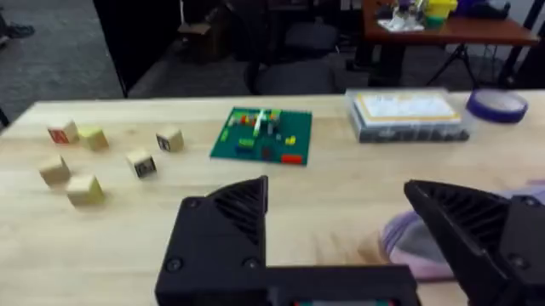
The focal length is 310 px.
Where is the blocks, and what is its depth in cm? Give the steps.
Pixel: (85, 189)
Edges: (82, 175), (87, 205)
Apparent span = √((87 - 82)² + (205 - 175)²) = 30 px
Real span ≈ 4.4 cm
Depth = focal length · real span / apparent span = 310 · 4.4 / 30 = 45.5 cm
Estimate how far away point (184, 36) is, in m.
3.000
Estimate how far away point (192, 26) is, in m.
2.939
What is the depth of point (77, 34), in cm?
362.1
